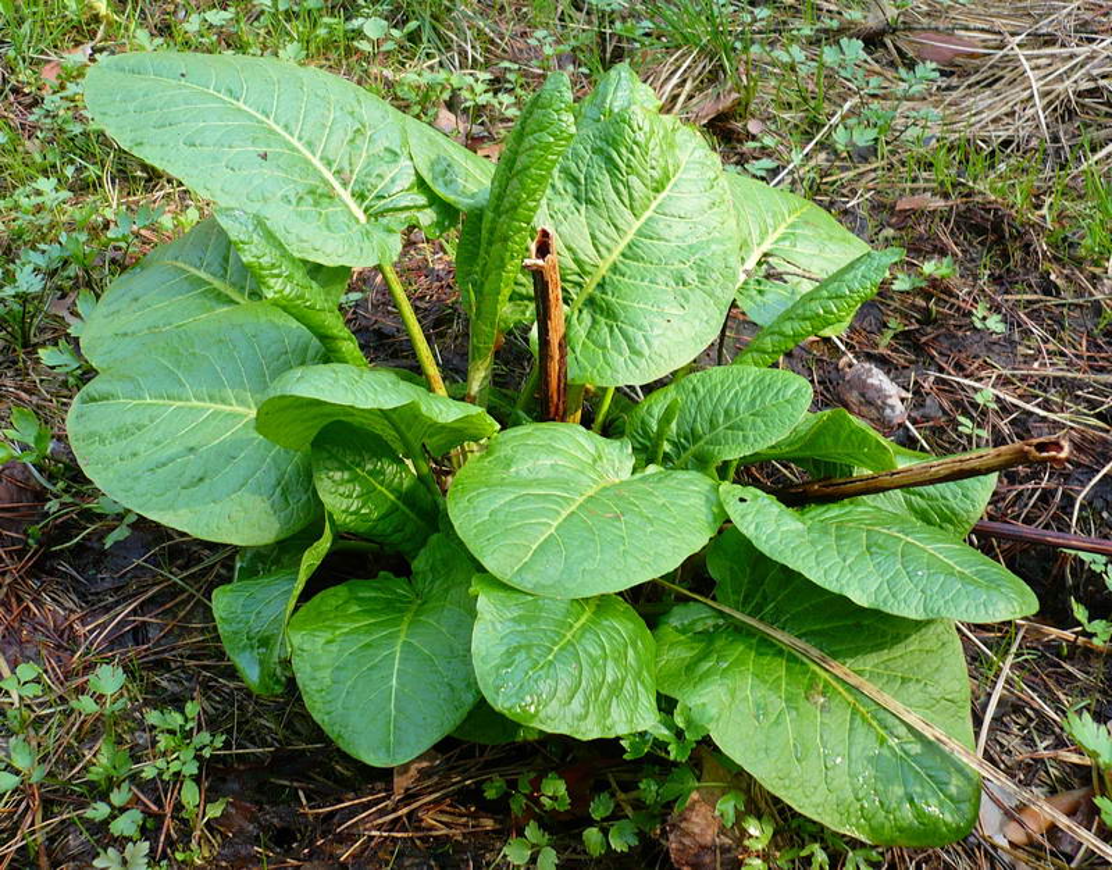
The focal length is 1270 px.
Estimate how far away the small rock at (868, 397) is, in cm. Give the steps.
Opposite edges: (839, 373), (907, 418)
Actual span: about 6.1 cm
Span in the image = sqrt((907 - 839)^2 + (418 - 373)^2) = 82 px
Depth = focal length * actual span / span in the image = 1270 * 6.1 / 82 = 94.5 cm
